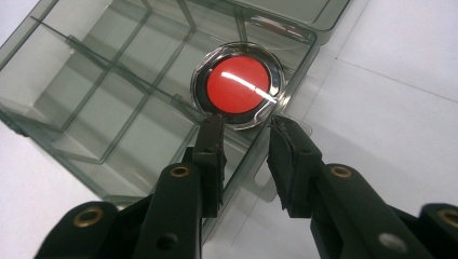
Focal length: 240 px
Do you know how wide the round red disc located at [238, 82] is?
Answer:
4.0 centimetres.
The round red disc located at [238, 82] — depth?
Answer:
15.0 centimetres.
